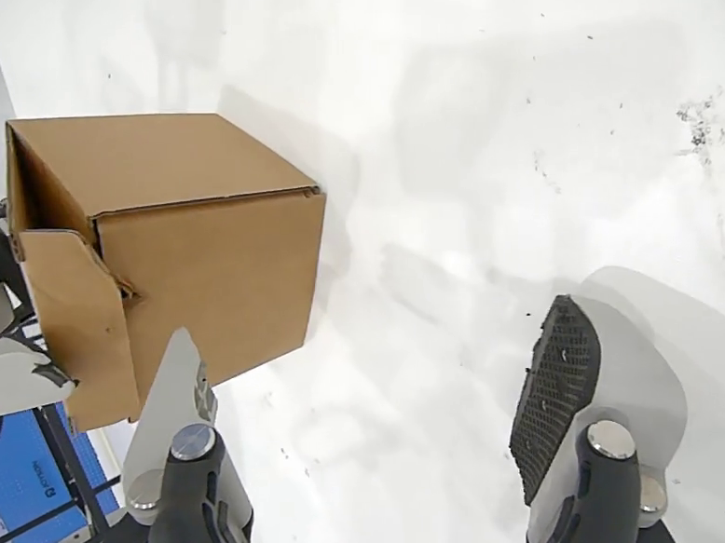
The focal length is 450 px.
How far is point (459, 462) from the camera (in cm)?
16.9
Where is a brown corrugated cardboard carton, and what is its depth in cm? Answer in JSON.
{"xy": [144, 225], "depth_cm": 12.4}
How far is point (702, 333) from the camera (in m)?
0.100
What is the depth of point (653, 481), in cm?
8.1
